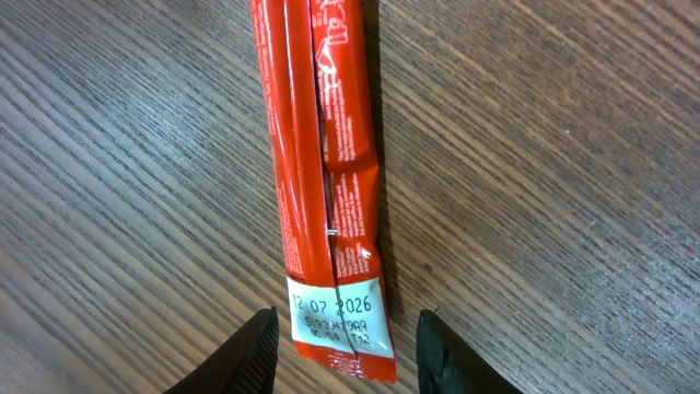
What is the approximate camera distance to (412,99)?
0.09m

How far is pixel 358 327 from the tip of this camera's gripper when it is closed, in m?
0.004

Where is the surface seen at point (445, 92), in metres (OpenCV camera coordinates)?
(0.024, -0.025, 0.086)

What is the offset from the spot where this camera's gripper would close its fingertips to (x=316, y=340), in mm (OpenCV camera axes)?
(-9, 7, 9)

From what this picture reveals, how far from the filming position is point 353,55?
8.2 cm

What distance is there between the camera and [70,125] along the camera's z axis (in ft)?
0.41

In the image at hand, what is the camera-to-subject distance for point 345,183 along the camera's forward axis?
9.1 cm

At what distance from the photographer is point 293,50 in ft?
0.27

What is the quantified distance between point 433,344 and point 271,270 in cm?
5.9

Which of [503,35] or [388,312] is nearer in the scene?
[503,35]

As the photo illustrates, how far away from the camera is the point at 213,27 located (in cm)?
9.8

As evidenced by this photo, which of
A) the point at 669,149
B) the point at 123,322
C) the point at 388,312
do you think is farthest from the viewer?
the point at 123,322

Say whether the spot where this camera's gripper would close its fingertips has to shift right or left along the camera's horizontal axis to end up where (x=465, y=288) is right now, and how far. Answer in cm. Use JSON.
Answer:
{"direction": "right", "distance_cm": 3.3}

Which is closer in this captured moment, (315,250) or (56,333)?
(315,250)

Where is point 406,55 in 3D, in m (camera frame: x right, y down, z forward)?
(0.014, -0.034, 0.086)

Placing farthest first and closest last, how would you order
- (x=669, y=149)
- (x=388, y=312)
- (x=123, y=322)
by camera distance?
(x=123, y=322) → (x=388, y=312) → (x=669, y=149)

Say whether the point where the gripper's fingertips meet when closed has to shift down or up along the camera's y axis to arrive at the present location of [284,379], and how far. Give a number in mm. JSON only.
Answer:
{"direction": "down", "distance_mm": 32}

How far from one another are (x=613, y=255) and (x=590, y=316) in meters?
0.02

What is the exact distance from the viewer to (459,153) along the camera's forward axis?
89 millimetres

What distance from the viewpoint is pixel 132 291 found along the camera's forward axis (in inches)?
5.47

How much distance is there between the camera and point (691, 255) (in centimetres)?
8.1

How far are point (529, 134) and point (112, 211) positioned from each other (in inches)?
5.49

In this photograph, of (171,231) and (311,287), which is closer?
(311,287)

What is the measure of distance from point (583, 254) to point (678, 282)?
2.1 centimetres

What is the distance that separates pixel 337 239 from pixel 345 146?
24 millimetres

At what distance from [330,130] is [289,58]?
1.9 centimetres

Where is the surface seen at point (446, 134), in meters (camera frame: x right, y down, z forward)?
(0.025, -0.015, 0.089)
